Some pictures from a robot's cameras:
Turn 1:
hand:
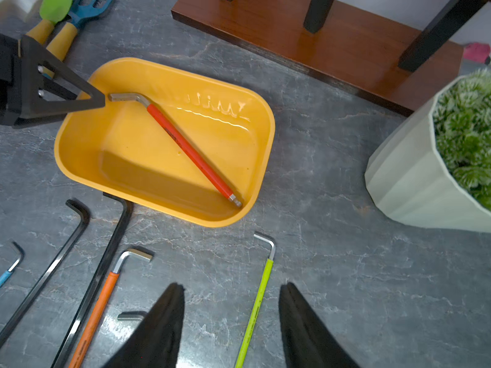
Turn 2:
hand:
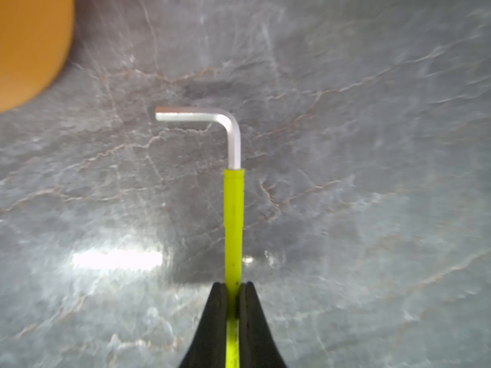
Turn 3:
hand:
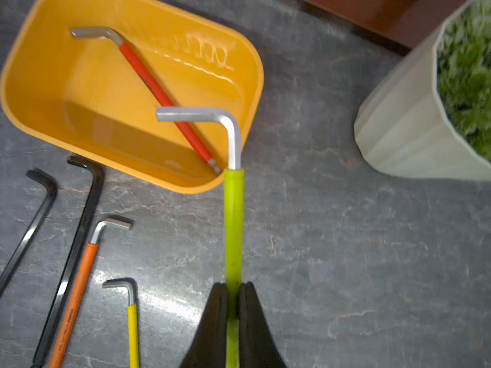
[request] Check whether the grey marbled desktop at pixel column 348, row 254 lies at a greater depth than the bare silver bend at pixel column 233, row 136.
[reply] yes
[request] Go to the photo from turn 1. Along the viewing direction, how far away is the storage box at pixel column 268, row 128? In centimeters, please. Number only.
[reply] 25.4
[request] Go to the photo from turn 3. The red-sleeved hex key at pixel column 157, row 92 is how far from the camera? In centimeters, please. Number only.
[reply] 23.8
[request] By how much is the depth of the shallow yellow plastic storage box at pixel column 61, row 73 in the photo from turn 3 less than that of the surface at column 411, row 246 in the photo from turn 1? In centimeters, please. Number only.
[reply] 5.9
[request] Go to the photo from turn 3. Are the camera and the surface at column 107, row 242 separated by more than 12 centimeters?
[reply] yes
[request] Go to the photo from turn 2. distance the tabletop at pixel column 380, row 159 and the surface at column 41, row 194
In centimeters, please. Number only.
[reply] 16.6
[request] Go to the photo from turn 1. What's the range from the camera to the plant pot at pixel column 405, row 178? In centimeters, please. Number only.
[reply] 22.4
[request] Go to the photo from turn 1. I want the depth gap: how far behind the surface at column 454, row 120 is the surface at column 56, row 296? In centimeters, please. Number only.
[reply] 4.4
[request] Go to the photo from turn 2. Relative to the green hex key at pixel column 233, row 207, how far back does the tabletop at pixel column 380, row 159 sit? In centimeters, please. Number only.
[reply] 3.7
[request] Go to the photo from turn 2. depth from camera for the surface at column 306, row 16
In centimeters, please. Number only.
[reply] 9.4
